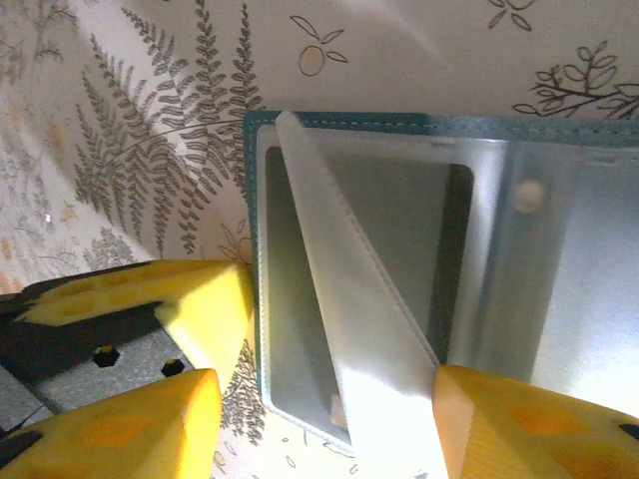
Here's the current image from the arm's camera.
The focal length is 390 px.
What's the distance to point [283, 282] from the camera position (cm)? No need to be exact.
It's about 12 centimetres away.
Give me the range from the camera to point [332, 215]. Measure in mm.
It's about 99 millimetres away.
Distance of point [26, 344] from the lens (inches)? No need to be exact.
Its depth is about 4 inches.
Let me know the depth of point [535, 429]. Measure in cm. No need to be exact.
Approximately 6 centimetres.
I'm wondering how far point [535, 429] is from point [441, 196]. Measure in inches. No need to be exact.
approx 2 inches
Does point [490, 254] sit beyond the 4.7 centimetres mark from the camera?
Yes.
